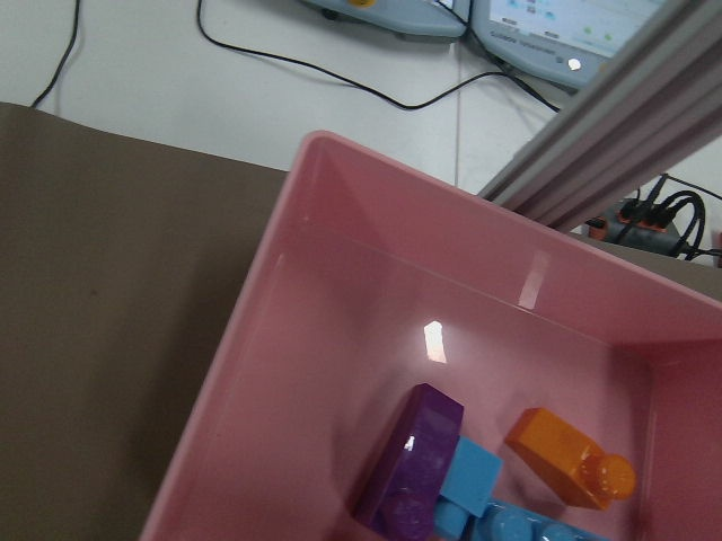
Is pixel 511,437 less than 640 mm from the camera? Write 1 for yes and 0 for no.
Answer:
1
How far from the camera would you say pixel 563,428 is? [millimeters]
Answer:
About 348 mm
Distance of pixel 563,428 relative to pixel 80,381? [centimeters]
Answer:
About 30.6 cm
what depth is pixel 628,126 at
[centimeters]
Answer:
About 26.1 cm
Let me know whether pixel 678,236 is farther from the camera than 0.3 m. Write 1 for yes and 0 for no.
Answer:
1
